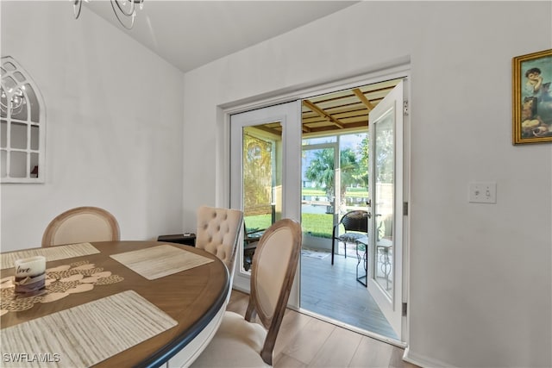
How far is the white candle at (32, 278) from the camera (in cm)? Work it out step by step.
Edges: (30, 257), (30, 294)
Physical span ~ 13.1 cm
Span in pixels = 294 - 257 = 37 px
Focal length ~ 230 px
Depth = focal length * physical span / span in pixels = 230 * 13.1 / 37 = 81.4 cm
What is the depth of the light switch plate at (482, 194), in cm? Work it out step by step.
Edges: (468, 192), (496, 192)
Physical span ~ 16.9 cm
Span in pixels = 496 - 468 = 28 px
Depth = focal length * physical span / span in pixels = 230 * 16.9 / 28 = 138.8 cm
